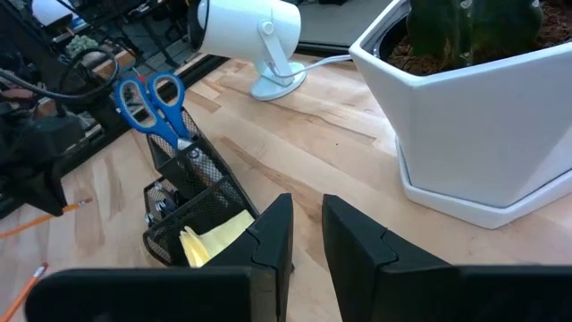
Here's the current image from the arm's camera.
Which has more distance from the camera: the surface at <498, 77> or the surface at <307, 103>?
a) the surface at <307, 103>
b) the surface at <498, 77>
Answer: a) the surface at <307, 103>
what's the real distance the surface at <192, 155> to the surface at <498, 77>
a) 240 millimeters
b) 121 millimeters
Answer: a) 240 millimeters
Could you estimate how far the surface at <191, 72> is from the camera?
a) 1112 millimeters
b) 2673 millimeters
c) 1724 millimeters
d) 717 millimeters
Answer: d) 717 millimeters
I'm trying to tell which is farther from the camera, the surface at <445, 16> or the surface at <369, 13>.
a) the surface at <445, 16>
b) the surface at <369, 13>
Answer: b) the surface at <369, 13>
I want to know how far the surface at <191, 72> is from the surface at <307, 103>.
a) 120 millimeters
b) 407 millimeters
c) 221 millimeters
Answer: b) 407 millimeters
What is the direct line distance between the surface at <175, 182> and the surface at <445, 16>?
a) 758 millimeters
b) 260 millimeters
c) 444 millimeters
d) 152 millimeters
Answer: b) 260 millimeters
Can you tell how far the surface at <192, 155> is from the camera?
a) 280 millimeters
b) 120 millimeters
c) 183 millimeters
Answer: a) 280 millimeters
